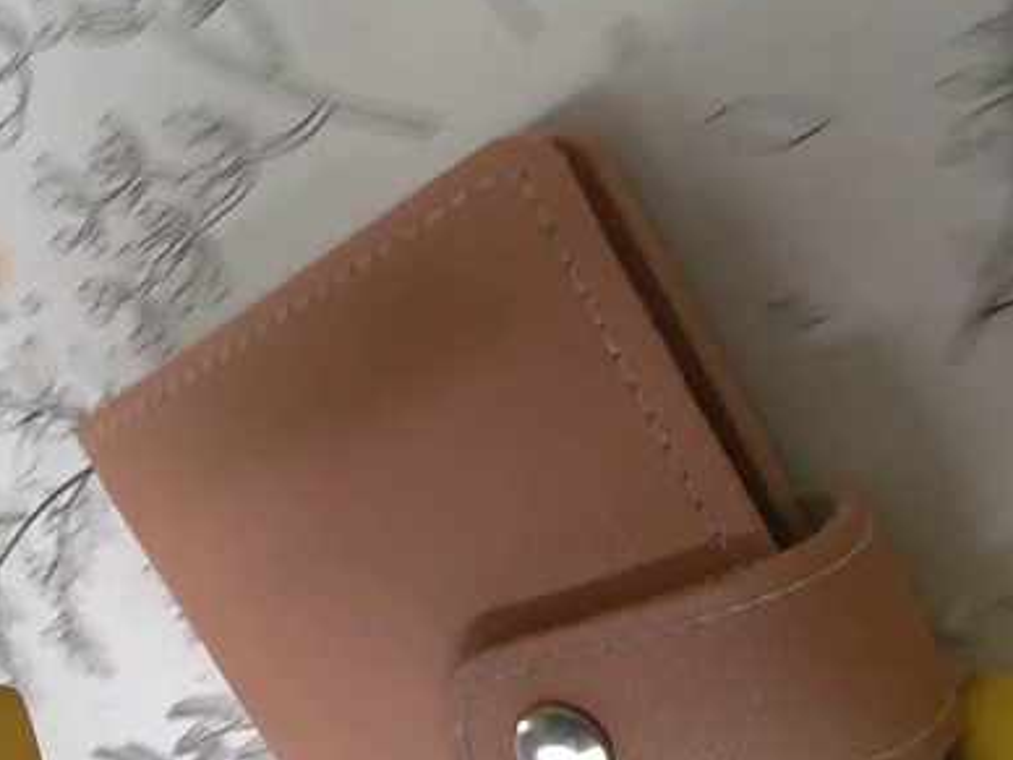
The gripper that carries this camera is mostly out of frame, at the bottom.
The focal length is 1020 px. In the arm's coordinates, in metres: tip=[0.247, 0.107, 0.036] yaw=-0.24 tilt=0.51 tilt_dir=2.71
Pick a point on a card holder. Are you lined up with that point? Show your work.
Card holder: at (424, 502)
Going straight down, the gripper lands at: (508, 715)
Offset right in the image ≈ -0.012 m
Offset up in the image ≈ 0.018 m
Image right, in the arm's axes = (cos(yaw), sin(yaw)) = (cos(-0.24), sin(-0.24)) = (0.971, -0.238)
Image up, in the arm's axes = (-sin(yaw), cos(yaw)) = (0.238, 0.971)
Move = offset right * image right + offset up * image up = -0.012 * (0.971, -0.238) + 0.018 * (0.238, 0.971) = (-0.007, 0.020) m
Target = tip + move = (0.247, 0.107) + (-0.007, 0.020) = (0.240, 0.127) m
Distance to move = sqrt((-0.007)^2 + 0.020^2) = 0.021 m
Lined up (within 0.02 m)? 0.021 >= 0.02, so no
